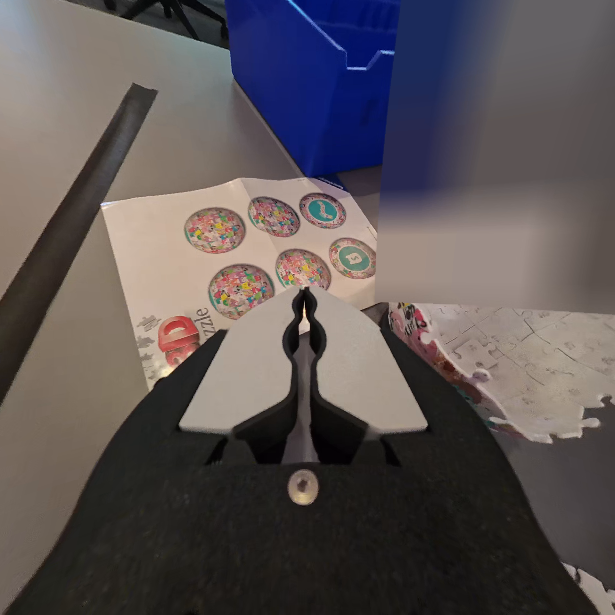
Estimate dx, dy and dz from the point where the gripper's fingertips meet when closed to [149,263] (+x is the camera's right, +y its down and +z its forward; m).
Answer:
(-0.107, -0.020, 0.034)

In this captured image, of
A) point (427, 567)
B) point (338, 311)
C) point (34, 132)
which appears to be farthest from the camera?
point (34, 132)

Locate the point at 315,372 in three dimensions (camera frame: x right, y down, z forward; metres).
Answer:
(0.002, 0.020, 0.078)

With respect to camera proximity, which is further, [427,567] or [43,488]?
[43,488]

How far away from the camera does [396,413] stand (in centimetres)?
6.6

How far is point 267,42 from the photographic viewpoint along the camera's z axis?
8.82 inches

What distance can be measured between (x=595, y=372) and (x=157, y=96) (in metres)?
0.415

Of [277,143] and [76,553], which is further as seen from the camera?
[277,143]

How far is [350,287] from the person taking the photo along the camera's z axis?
20.8 centimetres

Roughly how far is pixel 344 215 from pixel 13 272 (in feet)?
0.788

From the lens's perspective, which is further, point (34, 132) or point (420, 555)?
point (34, 132)

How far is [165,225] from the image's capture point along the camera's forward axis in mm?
194

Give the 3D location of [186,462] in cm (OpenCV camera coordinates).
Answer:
(-2.6, 3.4, 5.6)

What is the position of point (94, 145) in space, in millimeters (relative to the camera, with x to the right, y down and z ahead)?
(-175, -133, 212)

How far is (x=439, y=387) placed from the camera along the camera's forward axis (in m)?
0.073

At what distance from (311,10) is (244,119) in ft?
0.541

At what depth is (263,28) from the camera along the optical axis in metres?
0.222

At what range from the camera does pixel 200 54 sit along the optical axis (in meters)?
0.314

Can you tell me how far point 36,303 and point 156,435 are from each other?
0.153 meters

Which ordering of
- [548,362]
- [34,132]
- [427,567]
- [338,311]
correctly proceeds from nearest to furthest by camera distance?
[427,567], [338,311], [548,362], [34,132]

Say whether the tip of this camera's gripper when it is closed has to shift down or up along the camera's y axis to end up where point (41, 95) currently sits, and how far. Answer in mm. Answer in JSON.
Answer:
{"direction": "up", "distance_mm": 174}

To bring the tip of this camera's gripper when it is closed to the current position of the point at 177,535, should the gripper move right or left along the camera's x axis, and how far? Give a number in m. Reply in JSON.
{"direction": "left", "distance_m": 0.020}

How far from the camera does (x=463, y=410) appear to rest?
0.067 m

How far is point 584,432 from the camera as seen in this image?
198 mm

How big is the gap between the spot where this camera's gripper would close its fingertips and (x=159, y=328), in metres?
0.094

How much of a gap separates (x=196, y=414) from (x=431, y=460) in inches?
2.23

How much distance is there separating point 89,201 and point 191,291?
0.105 m
